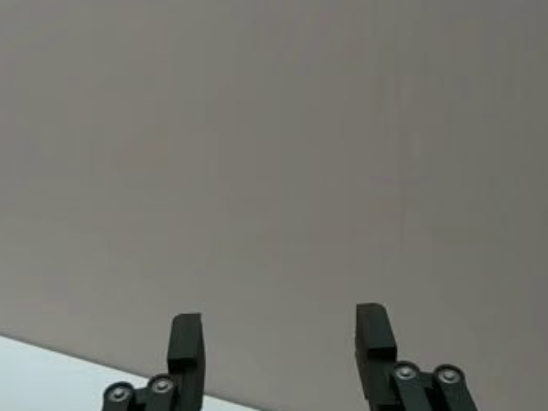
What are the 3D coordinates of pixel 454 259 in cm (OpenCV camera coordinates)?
(10.5, 3.1, 36.3)

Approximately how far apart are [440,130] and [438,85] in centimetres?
2.5

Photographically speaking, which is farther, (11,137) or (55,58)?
(11,137)

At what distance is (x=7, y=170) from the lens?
18.97 inches

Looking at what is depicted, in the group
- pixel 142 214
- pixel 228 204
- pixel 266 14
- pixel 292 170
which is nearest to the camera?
pixel 266 14

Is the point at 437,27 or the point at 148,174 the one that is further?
the point at 148,174

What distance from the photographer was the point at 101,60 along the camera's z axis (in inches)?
16.37

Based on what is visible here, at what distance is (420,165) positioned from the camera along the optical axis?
0.35m

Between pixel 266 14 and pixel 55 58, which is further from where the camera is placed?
pixel 55 58

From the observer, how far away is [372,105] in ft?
1.16

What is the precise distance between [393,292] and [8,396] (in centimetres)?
29.3

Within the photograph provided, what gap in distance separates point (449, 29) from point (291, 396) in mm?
268

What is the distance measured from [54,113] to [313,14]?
212mm

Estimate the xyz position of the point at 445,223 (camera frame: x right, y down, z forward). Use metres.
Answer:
(0.098, 0.010, 0.358)

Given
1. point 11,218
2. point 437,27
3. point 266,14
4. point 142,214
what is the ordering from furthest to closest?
point 11,218, point 142,214, point 266,14, point 437,27

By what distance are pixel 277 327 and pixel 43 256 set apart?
0.20 meters

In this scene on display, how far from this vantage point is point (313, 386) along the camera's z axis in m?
0.43

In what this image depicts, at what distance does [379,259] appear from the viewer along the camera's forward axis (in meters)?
0.38

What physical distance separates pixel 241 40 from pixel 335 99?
6.9 cm

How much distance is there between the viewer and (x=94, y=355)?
20.01 inches

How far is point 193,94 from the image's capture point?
397 millimetres

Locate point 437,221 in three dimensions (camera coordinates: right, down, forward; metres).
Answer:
(0.094, 0.009, 0.360)

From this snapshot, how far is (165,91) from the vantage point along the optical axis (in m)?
0.40
